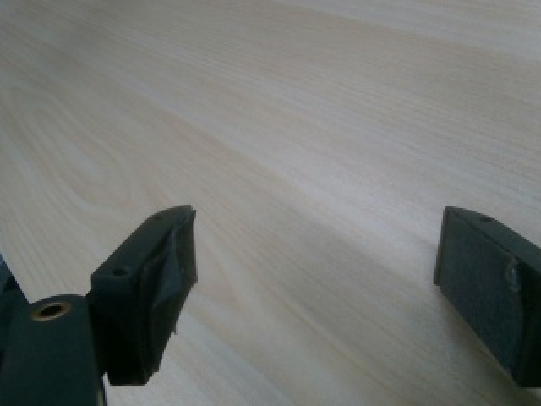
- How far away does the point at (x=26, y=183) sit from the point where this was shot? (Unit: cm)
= 21.8
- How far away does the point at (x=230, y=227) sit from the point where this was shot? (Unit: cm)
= 14.9
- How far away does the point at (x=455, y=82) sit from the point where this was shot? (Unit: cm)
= 13.5
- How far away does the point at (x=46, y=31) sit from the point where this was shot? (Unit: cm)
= 29.0
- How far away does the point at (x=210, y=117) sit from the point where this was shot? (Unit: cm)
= 17.9
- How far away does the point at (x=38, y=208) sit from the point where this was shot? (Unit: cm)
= 20.4
